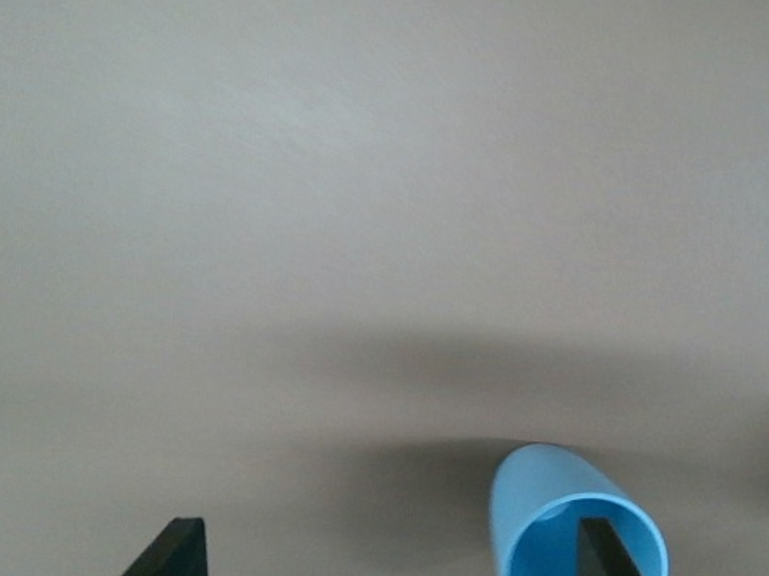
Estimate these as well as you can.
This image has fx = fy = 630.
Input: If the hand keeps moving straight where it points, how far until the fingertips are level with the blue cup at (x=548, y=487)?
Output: 141 millimeters
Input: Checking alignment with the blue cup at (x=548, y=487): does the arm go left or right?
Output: right
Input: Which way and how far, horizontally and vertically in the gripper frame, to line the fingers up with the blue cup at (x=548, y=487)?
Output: 67 millimeters to the right / 46 millimeters down
